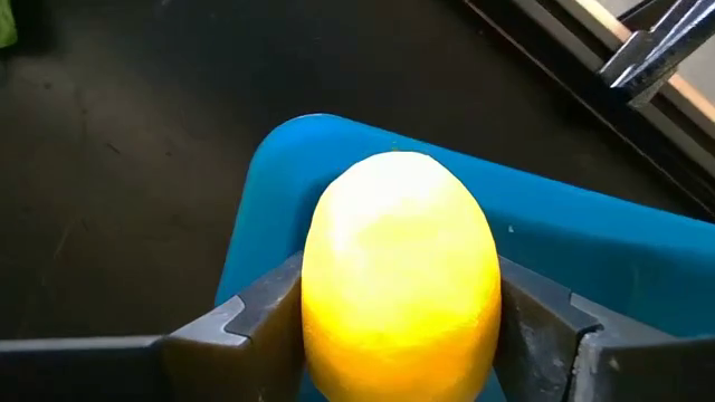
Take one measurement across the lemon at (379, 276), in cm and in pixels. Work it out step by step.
Physical size ≈ 4.5 cm
Opposite edges: (302, 276), (499, 276)
Size in pixels = 499 − 302 = 197 px
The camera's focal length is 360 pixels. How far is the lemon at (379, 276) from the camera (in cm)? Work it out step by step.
Depth = focal length × physical size / size in pixels = 360 × 4.5 / 197 = 8.2 cm
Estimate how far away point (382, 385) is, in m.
0.075
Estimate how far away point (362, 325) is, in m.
0.076
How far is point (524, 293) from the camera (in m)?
0.075
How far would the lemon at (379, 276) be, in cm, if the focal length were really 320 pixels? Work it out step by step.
Depth = focal length × physical size / size in pixels = 320 × 4.5 / 197 = 7.3 cm
